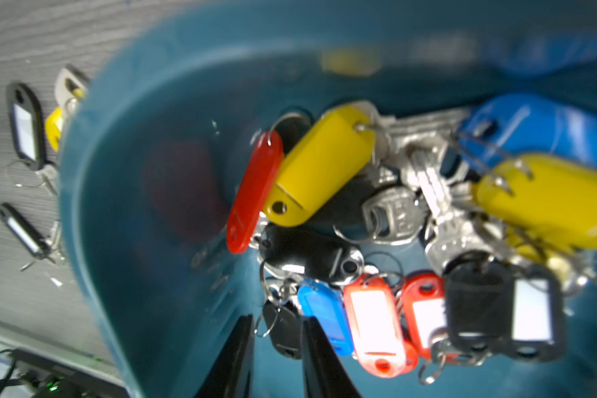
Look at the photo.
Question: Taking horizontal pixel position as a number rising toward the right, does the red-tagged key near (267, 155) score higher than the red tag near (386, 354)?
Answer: no

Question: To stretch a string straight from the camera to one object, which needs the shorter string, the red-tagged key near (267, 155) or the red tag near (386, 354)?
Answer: the red-tagged key

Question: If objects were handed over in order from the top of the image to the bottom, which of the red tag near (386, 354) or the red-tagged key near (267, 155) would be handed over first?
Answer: the red-tagged key

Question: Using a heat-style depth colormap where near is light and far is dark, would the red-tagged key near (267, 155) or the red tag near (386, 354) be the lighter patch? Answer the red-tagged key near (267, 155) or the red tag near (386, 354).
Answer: the red-tagged key

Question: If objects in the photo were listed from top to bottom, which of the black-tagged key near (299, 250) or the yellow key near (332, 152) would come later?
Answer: the black-tagged key

